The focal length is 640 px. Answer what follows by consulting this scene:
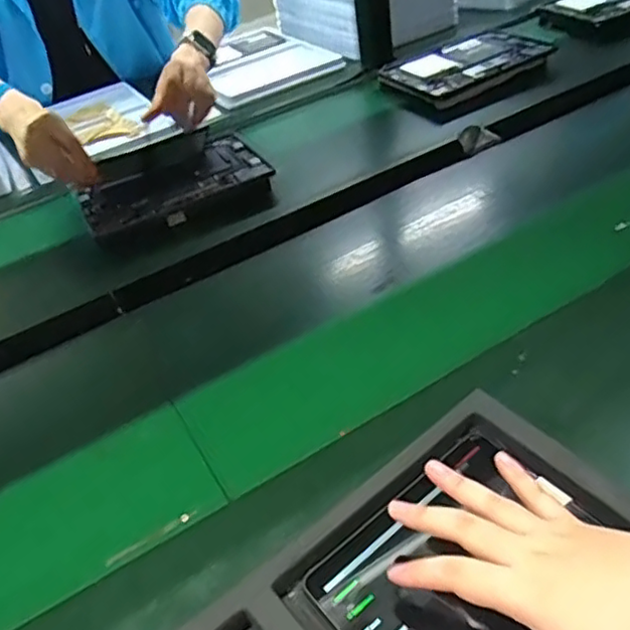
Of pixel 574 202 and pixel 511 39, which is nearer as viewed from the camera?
pixel 574 202

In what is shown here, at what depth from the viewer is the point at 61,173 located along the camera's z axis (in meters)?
0.830

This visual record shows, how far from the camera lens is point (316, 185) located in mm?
1165

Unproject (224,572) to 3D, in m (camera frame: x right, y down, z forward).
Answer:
(-0.067, 0.190, 0.473)

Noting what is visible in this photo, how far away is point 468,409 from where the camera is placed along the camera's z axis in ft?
1.543

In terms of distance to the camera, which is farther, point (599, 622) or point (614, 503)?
point (614, 503)

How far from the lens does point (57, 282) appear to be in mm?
880

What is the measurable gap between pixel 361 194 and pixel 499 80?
0.388 m

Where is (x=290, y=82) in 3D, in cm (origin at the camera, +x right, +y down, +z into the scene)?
(-4.3, -40.4, 110.8)

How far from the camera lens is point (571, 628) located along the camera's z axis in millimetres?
314

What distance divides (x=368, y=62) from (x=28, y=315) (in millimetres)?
757

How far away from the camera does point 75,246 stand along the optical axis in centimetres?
86.5

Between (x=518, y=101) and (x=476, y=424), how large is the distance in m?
0.777

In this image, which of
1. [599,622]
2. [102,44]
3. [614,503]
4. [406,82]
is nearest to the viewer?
[599,622]

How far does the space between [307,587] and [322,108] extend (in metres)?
0.887

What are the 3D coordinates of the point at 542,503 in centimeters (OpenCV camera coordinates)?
(13.4, 11.1, 37.6)

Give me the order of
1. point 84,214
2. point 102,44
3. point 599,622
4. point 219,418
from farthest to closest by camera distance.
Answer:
1. point 102,44
2. point 84,214
3. point 219,418
4. point 599,622

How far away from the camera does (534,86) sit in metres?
1.076

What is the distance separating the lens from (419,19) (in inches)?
51.86

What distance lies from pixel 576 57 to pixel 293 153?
0.509 metres

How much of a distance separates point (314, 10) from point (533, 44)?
44.4 centimetres

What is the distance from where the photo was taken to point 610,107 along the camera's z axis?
125.1cm

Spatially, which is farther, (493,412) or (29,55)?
(29,55)
